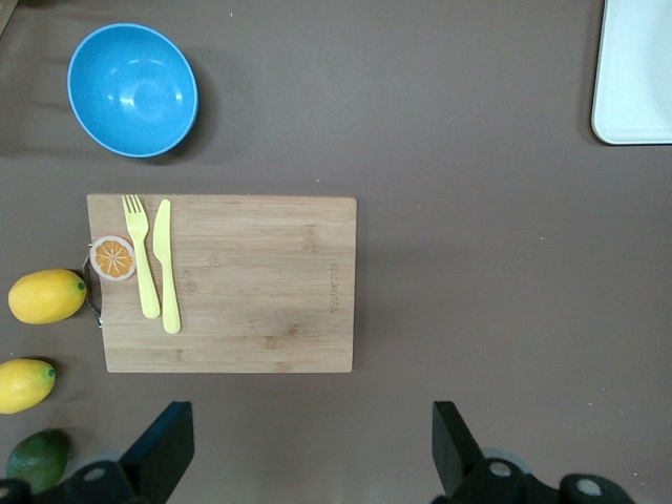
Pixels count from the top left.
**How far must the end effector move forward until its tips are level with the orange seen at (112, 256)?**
33.9 centimetres more.

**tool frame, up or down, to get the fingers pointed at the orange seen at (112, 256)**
It's up.

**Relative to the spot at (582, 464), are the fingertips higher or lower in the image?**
In the image, the fingertips appear higher than the spot at (582, 464).

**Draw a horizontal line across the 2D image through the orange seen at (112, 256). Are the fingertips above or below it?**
The fingertips appear below the orange seen at (112, 256) in the 2D image.

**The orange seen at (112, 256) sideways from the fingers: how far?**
Roughly 27.0 centimetres to the left.

